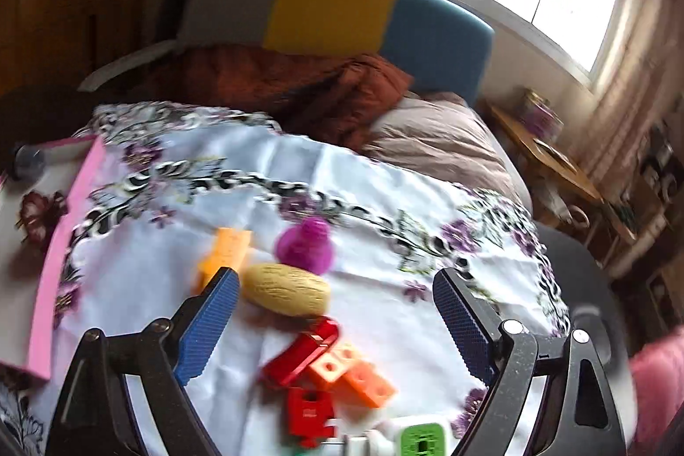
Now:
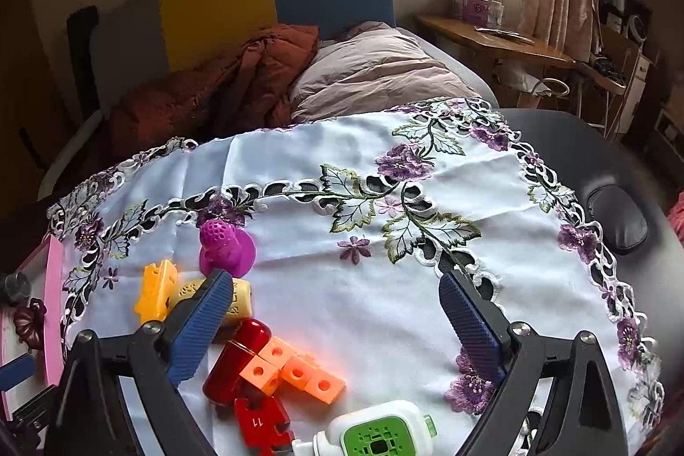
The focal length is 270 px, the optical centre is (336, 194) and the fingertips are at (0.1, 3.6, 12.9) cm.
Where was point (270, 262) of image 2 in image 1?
[345, 273]
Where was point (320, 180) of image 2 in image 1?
[397, 222]
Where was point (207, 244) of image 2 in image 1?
[306, 237]
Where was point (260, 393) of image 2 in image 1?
[317, 387]
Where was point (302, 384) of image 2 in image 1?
[361, 387]
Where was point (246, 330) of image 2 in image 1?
[323, 326]
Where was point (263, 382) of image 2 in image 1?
[332, 377]
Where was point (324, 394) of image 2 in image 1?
[379, 398]
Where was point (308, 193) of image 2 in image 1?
[386, 229]
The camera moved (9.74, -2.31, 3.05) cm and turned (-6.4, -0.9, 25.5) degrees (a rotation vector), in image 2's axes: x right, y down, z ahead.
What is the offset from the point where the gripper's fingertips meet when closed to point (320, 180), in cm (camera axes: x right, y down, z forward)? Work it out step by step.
In image 1: (397, 222)
Lens distortion: small
Corrected for the turn = (397, 222) rotated by (6.4, 0.9, -25.5) degrees = (401, 163)
Disparity in x = 401 - 320 = 81 px
Pixels from centre = 401 - 336 = 65 px
Depth = (focal length * move right - pixels from centre * move ahead) / disparity = (270 * 9.74 - 65 * 3.05) / 81 = (2629.8 - 198.25) / 81 = 2431.55 / 81 = 30.0 cm
Right of the camera = (x - centre x) * depth / focal length = (320 - 336) * 30.0 / 270 = -1.8 cm
Down from the camera = (y - centre y) * depth / focal length = (180 - 194) * 30.0 / 270 = -1.6 cm
Offset = (right, down, depth) - fingertips = (-1.8, -1.6, 30.0) - (0.1, 3.6, 12.9) = (-1.9, -5.2, 17.1) cm
Is that point where the fingertips would close? no
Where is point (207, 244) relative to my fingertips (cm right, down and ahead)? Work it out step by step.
In image 1: (306, 237)
Lens distortion: too large to triangulate
Depth by eye ≈ 20.2 cm
Right of the camera ≈ -10.6 cm
Down from the camera ≈ 4.1 cm
Offset = (right, down, depth) - fingertips = (-10.6, 4.1, 20.2) - (0.1, 3.6, 12.9) = (-10.7, 0.5, 7.3) cm
Is that point where the fingertips would close? no
